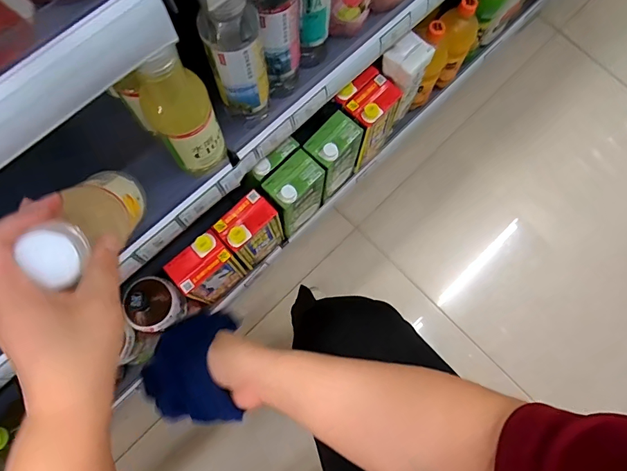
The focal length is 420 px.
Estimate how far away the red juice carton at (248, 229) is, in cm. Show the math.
Edges: (228, 249), (274, 206)
Actual size ≈ 10.8 cm
Size in pixels = √((274 − 228)² + (249 − 206)²) = 63 px
Distance from the camera = focal length × actual size / size in pixels = 420 × 10.8 / 63 = 72.0 cm
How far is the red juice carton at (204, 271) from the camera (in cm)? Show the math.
Edges: (181, 292), (229, 250)
Actual size ≈ 10.9 cm
Size in pixels = √((229 − 181)² + (292 − 250)²) = 64 px
Distance from the camera = focal length × actual size / size in pixels = 420 × 10.9 / 64 = 71.5 cm
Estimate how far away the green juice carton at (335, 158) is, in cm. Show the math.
Edges: (339, 110), (324, 200)
Actual size ≈ 16.8 cm
Size in pixels = √((339 − 324)² + (200 − 110)²) = 91 px
Distance from the camera = focal length × actual size / size in pixels = 420 × 16.8 / 91 = 77.5 cm
